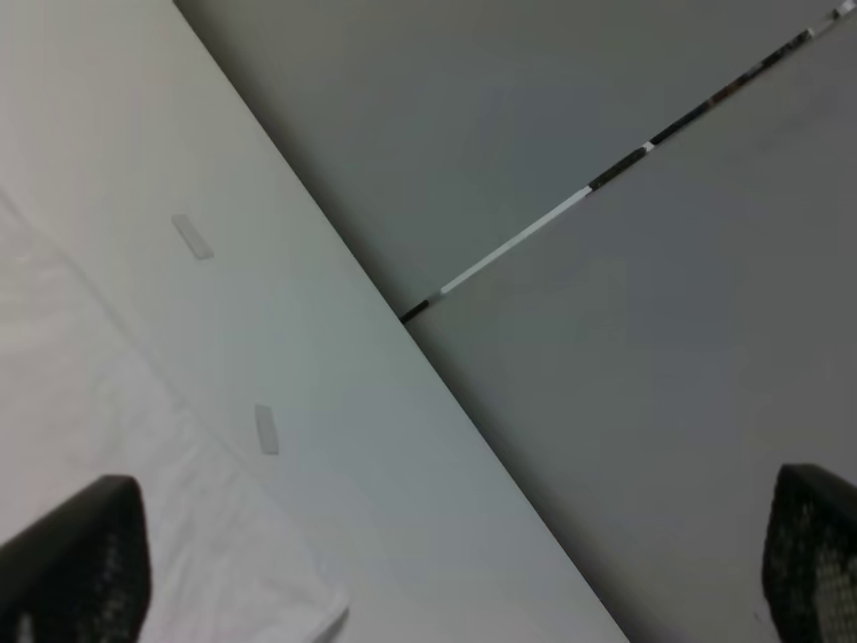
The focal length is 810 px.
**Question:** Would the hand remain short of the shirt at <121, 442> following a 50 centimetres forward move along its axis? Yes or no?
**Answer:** No

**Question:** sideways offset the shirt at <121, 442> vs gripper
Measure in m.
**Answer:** left by 0.150

